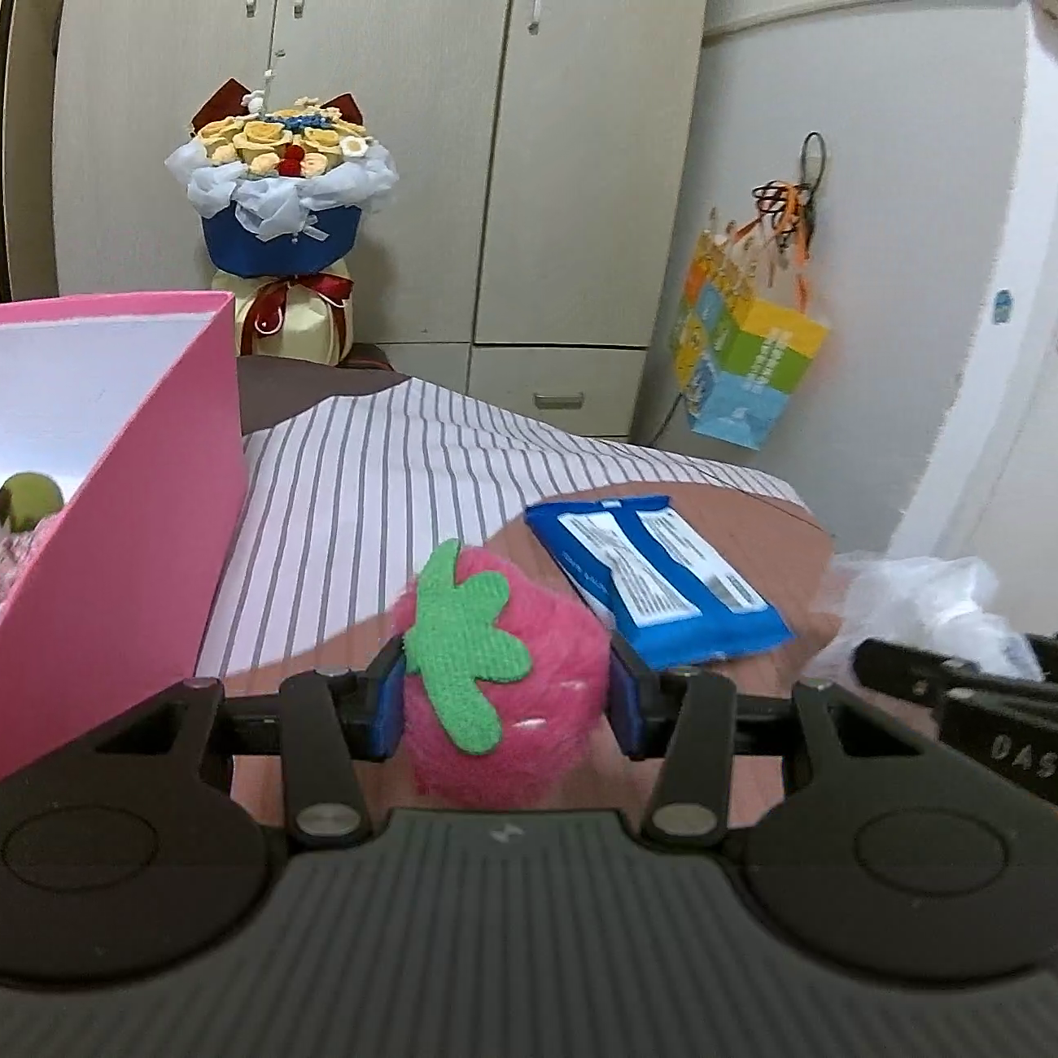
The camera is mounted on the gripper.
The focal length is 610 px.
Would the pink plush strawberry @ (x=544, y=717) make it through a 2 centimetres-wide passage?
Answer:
no
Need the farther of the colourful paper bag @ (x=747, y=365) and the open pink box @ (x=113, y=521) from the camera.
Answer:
the colourful paper bag
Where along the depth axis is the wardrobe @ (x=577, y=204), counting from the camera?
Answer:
93.0 centimetres
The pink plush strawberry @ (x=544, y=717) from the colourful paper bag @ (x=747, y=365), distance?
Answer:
65.7 centimetres
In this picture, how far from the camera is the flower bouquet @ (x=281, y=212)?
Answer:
56.8 centimetres
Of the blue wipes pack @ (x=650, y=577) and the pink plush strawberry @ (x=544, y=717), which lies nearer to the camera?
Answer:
the pink plush strawberry
